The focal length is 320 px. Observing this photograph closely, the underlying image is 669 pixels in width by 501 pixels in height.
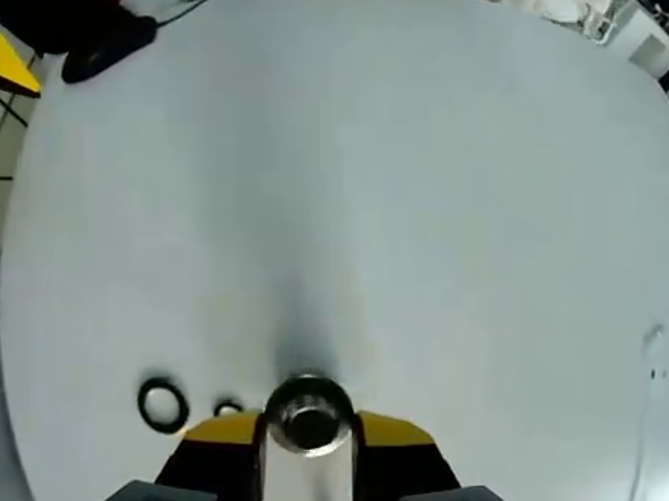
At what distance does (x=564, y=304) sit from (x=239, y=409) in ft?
0.76

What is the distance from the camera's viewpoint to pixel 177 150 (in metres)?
0.20

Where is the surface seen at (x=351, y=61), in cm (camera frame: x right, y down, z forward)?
(1.7, -15.4, 22.8)

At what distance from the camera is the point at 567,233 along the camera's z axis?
0.21m

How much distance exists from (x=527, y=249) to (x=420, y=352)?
108 mm

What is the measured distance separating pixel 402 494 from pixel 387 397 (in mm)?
109

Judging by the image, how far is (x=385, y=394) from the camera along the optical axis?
0.16m

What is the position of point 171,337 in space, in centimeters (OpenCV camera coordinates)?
(-9.3, 4.9, 16.2)

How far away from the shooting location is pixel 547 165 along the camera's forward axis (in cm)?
22.1

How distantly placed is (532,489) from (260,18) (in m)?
0.45

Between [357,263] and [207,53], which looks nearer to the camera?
[357,263]

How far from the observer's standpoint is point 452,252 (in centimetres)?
19.1

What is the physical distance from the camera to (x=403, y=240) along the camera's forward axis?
0.19 metres

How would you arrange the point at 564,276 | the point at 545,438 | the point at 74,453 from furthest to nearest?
the point at 564,276 → the point at 545,438 → the point at 74,453

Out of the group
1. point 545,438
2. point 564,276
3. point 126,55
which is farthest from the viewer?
point 126,55

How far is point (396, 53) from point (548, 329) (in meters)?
0.25

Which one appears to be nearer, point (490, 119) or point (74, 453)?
point (74, 453)

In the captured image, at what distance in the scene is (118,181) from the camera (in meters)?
0.19

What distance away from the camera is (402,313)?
7.00 inches

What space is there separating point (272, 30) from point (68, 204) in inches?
8.83

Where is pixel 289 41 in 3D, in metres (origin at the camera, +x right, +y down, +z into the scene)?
(-0.033, -0.181, 0.231)

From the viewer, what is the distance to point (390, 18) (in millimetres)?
252

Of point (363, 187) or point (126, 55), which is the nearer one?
point (363, 187)
